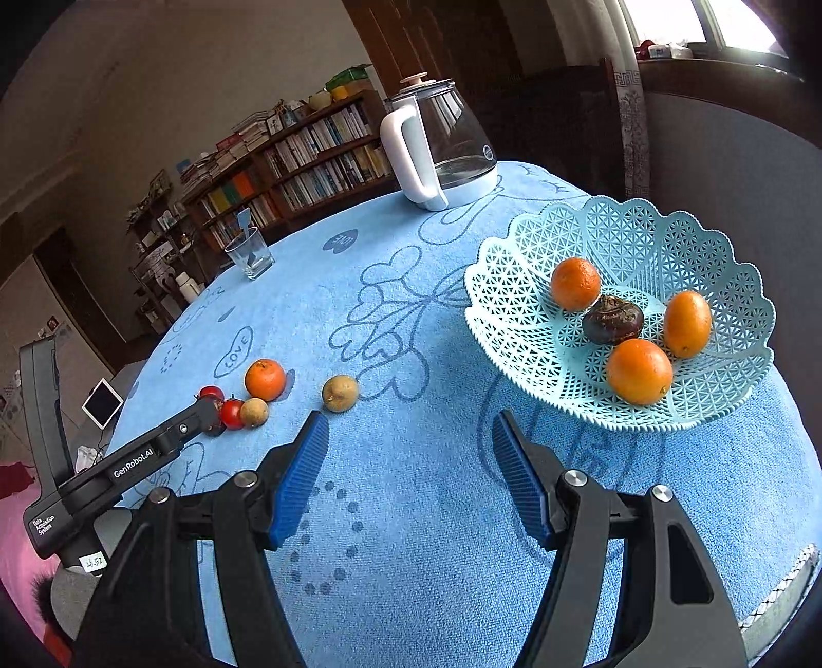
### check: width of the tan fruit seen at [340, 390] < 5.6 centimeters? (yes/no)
Yes.

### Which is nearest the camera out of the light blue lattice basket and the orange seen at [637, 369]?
The orange.

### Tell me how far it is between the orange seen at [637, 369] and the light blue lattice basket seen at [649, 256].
Roughly 13.3 centimeters.

